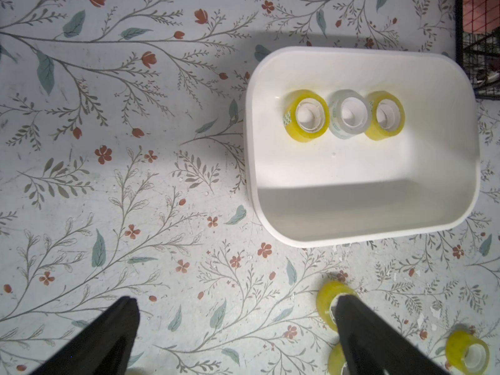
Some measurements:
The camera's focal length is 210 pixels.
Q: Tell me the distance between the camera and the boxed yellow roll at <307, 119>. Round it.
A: 25cm
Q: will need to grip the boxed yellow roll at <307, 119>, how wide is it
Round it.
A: 5cm
